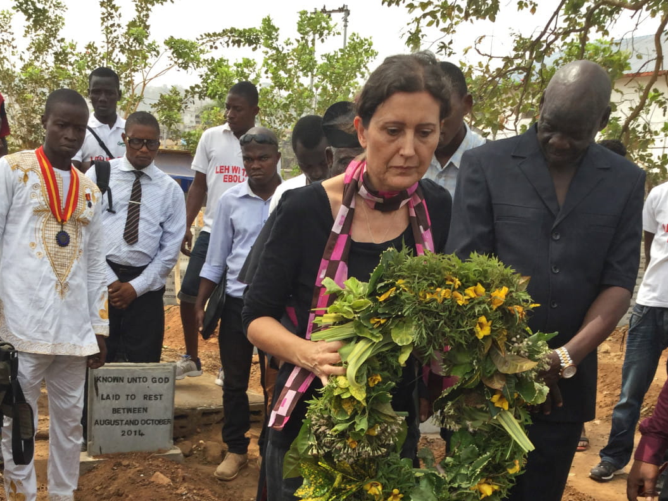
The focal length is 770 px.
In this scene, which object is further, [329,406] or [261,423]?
[261,423]

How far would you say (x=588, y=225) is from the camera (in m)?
2.78

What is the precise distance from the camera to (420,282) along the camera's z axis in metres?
1.98

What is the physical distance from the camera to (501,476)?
82.3 inches

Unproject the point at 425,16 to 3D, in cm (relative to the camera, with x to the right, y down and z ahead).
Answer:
(85, -218, 723)

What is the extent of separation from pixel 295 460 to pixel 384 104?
3.53 ft

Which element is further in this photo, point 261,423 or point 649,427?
point 261,423

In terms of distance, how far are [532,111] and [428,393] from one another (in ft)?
19.6

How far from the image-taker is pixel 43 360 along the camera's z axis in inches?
165

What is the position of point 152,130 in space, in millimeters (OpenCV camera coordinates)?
(-1317, -875, 5601)

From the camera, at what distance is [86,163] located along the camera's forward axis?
6.40m

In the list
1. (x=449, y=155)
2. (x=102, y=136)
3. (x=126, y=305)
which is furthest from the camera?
(x=102, y=136)

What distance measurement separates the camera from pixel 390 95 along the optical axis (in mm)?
2276

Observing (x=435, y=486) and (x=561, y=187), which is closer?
(x=435, y=486)

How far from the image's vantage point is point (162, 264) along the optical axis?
18.2 feet

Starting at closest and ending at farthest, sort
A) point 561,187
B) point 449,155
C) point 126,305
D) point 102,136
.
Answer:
point 561,187, point 449,155, point 126,305, point 102,136

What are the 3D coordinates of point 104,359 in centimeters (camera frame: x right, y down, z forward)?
(-135, 64, 452)

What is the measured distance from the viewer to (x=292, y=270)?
2.40 m

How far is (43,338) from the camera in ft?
13.4

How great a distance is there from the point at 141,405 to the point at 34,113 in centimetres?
998

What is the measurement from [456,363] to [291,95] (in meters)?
15.8

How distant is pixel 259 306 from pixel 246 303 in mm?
69

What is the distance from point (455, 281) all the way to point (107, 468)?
3998 millimetres
